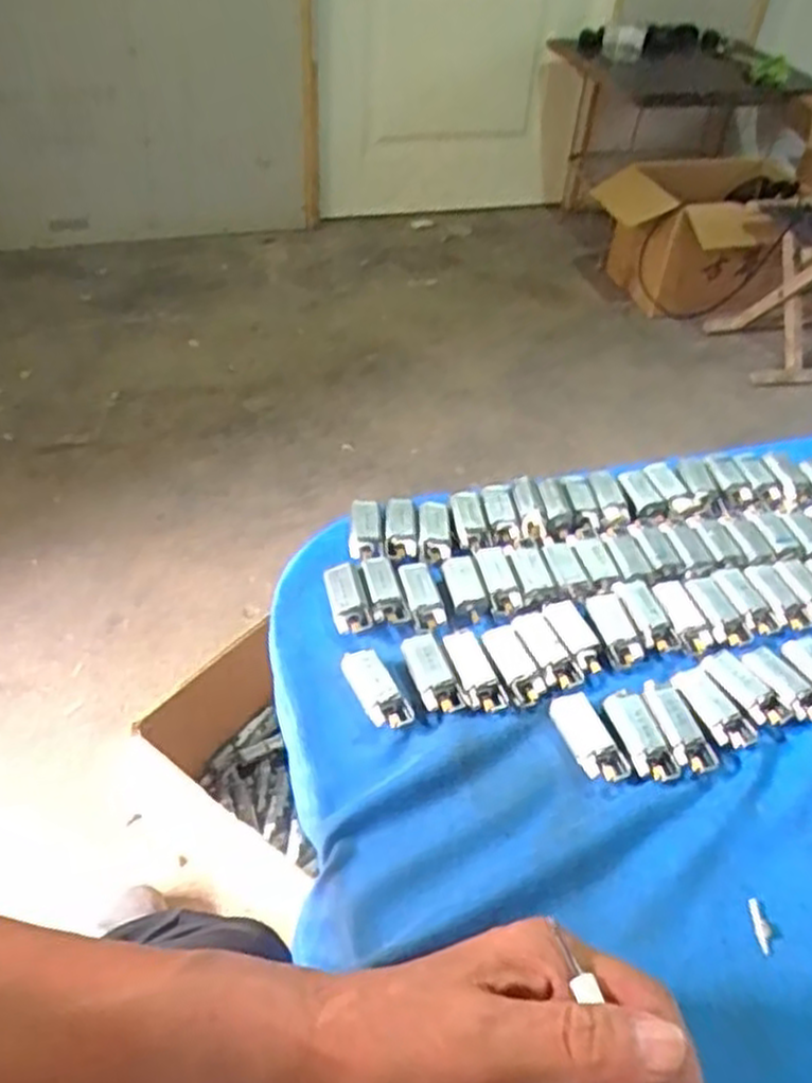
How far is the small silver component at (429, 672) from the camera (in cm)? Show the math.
Edges: (414, 636), (449, 713)
Actual span ≈ 4.3 cm
Span in the image = √((449 - 414)² + (713 - 636)²) = 85 px
Focal length ≈ 840 px
Distance from the camera = focal length · actual span / span in the image = 840 · 4.3 / 85 = 42.5 cm
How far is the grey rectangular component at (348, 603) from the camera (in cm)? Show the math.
Edges: (338, 565), (357, 633)
Actual span ≈ 3.9 cm
Span in the image = √((357 - 338)² + (633 - 565)²) = 71 px
Distance from the camera = focal length · actual span / span in the image = 840 · 3.9 / 71 = 46.1 cm
